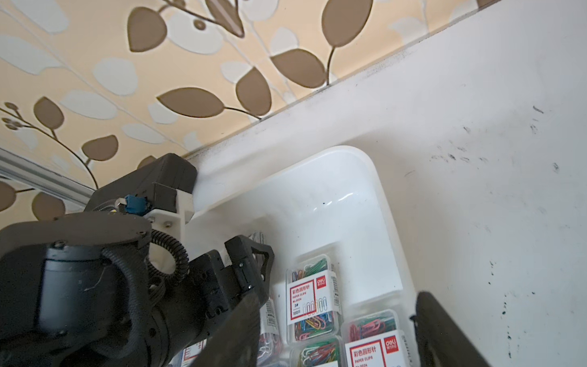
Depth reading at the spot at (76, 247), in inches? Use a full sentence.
Seen from the camera, the spot at (76, 247) lies at a depth of 6.8 in.
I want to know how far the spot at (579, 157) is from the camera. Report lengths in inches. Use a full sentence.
The range from the camera to the spot at (579, 157) is 8.2 in.
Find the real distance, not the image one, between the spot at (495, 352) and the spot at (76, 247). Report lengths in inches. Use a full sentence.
The real-world distance between the spot at (495, 352) and the spot at (76, 247) is approximately 11.3 in.
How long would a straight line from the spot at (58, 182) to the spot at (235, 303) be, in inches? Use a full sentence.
From the spot at (58, 182) to the spot at (235, 303) it is 28.8 in.
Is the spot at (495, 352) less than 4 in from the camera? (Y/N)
N
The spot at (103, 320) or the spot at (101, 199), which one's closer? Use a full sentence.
In this photo, of the spot at (101, 199) and the spot at (103, 320), the one closer to the camera is the spot at (103, 320).
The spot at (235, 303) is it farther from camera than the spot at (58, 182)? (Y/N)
N
